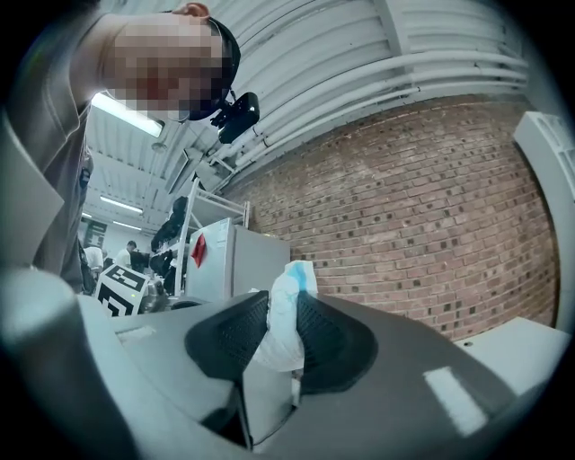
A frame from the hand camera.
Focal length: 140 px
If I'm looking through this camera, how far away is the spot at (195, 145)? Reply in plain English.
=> Close to 158.1 cm.
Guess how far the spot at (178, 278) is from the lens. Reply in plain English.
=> Estimated at 76.0 cm.
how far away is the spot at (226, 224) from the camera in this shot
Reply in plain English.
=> The spot at (226, 224) sits about 59.2 cm away.
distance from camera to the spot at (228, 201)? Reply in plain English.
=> Depth: 131.2 cm.
